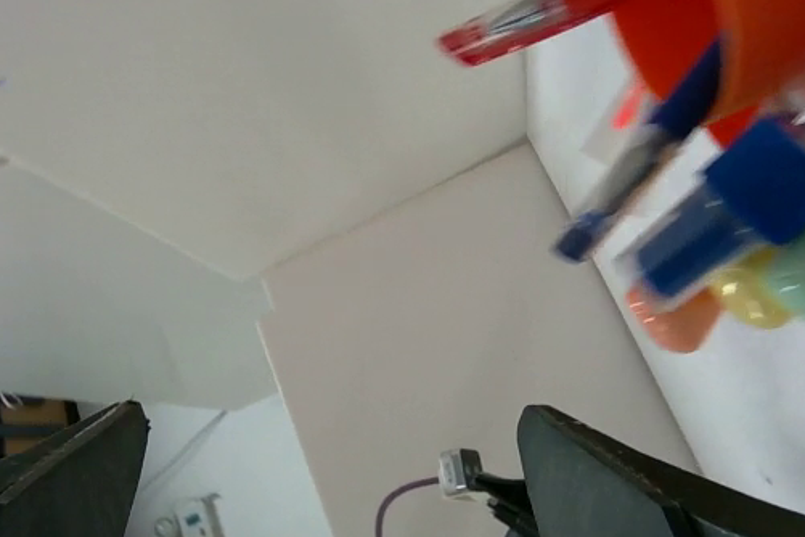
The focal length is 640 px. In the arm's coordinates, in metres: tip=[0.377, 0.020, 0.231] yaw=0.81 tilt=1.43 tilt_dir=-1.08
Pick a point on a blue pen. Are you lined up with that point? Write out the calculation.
Blue pen: at (675, 119)
Where the gripper would land if it went straight down: (694, 271)
Error right in the image ≈ -0.026 m
Error up in the image ≈ -0.016 m (measured parallel to the ground, though from here the point appears above the landing spot)
Image right, in the arm's axes = (cos(yaw), sin(yaw)) = (cos(0.81), sin(0.81)) = (0.689, 0.724)
Image up, in the arm's axes = (-sin(yaw), cos(yaw)) = (-0.724, 0.689)
Move = error right * image right + error up * image up = -0.026 * (0.689, 0.724) + (-0.016) * (-0.724, 0.689) = (-0.006, -0.030) m
Goal = tip + move = (0.377, 0.020) + (-0.006, -0.030) = (0.371, -0.010) m
Length of the move = sqrt((-0.006)^2 + (-0.030)^2) = 0.031 m
Lined up (within 0.02 m)? 0.031 >= 0.02, so no
